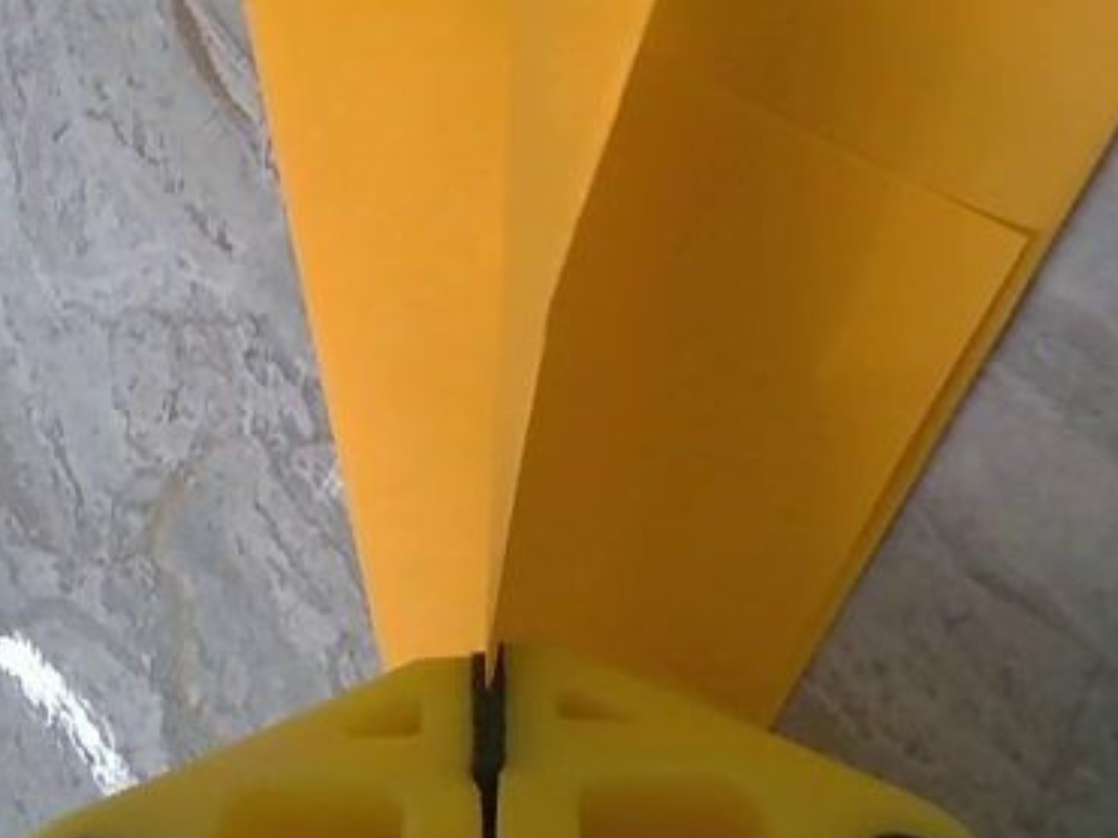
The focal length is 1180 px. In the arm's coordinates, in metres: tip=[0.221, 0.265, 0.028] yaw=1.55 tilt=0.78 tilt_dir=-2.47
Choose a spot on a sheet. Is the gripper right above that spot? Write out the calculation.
Sheet: at (775, 327)
Where the gripper would land: (580, 675)
Gap right in the image ~ 0.020 m
Gap up in the image ~ 0.030 m
Image right, in the arm's axes = (cos(yaw), sin(yaw)) = (cos(1.55), sin(1.55)) = (0.021, 1.000)
Image up, in the arm's axes = (-sin(yaw), cos(yaw)) = (-1.000, 0.021)
Move = gap right * image right + gap up * image up = 0.020 * (0.021, 1.000) + 0.030 * (-1.000, 0.021) = (-0.030, 0.021) m
New position = tip + move = (0.221, 0.265) + (-0.030, 0.021) = (0.191, 0.286) m
Distance to move = sqrt((-0.030)**2 + 0.021**2) = 0.037 m
Lined up (within 0.02 m)? 0.037 >= 0.02, so no
